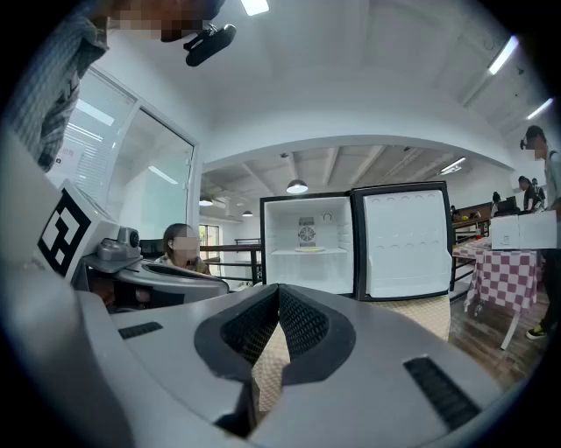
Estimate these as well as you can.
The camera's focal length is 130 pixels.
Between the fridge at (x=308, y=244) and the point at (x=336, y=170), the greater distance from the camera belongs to the point at (x=336, y=170).
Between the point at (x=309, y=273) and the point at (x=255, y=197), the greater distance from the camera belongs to the point at (x=255, y=197).
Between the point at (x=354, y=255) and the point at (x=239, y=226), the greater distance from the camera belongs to the point at (x=239, y=226).
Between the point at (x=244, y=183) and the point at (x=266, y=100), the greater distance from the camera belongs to the point at (x=244, y=183).
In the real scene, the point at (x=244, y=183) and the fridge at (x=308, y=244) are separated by 3.75 metres, point to point.
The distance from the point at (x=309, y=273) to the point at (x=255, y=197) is 4.06 metres.
